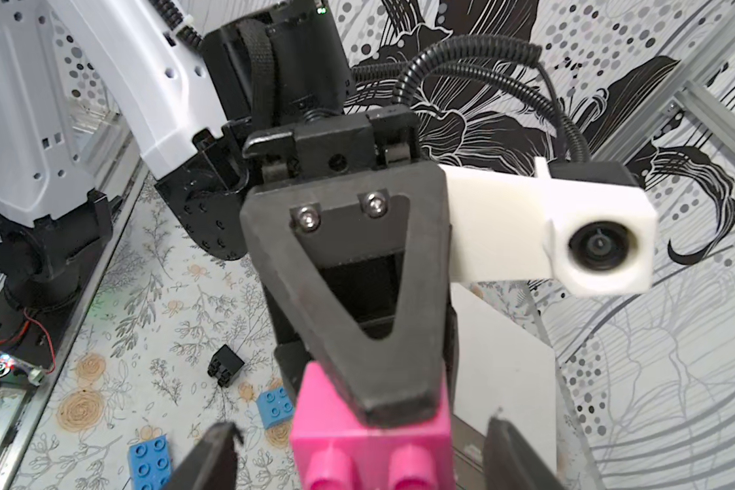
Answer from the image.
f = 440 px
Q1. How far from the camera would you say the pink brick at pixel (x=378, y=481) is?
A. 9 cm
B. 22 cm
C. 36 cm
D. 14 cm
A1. A. 9 cm

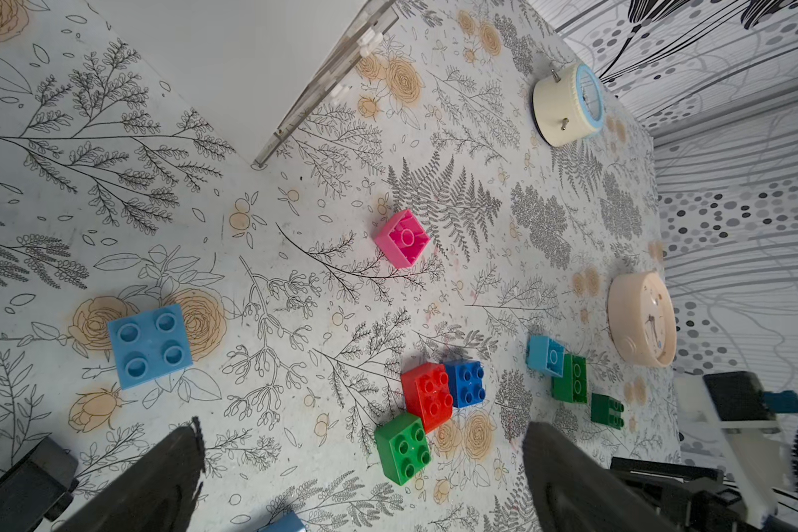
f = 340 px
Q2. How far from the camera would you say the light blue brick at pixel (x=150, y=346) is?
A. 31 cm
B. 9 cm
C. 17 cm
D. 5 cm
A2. C. 17 cm

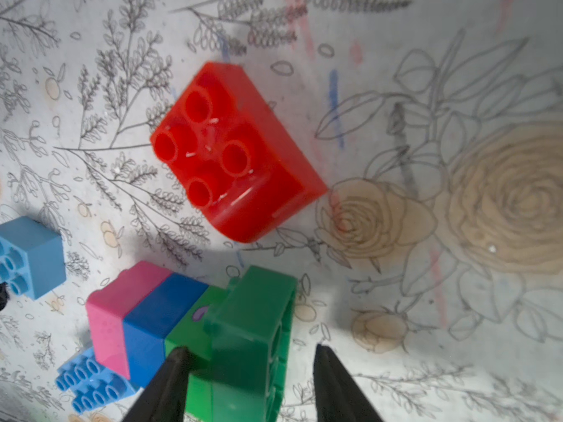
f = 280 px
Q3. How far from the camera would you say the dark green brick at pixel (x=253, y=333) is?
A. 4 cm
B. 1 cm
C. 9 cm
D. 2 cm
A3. C. 9 cm

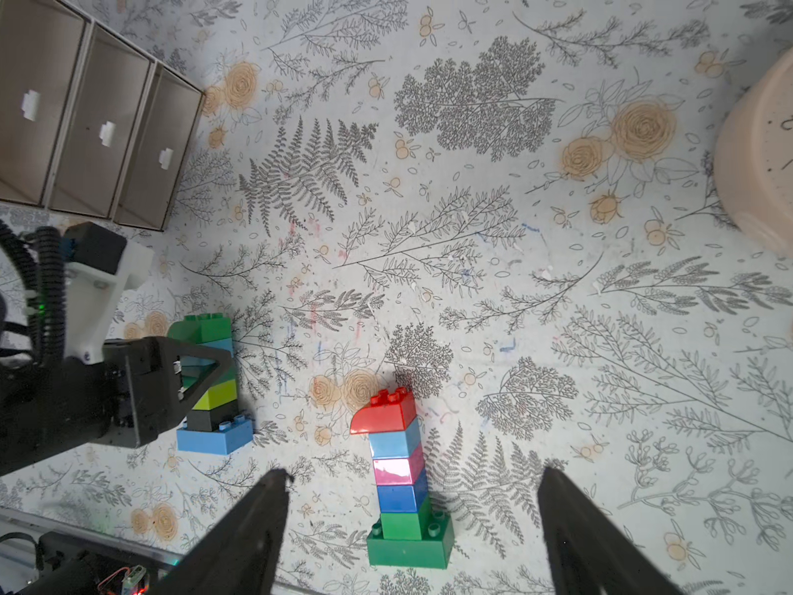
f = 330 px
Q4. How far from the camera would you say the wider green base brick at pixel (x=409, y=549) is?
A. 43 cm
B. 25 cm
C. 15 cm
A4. B. 25 cm

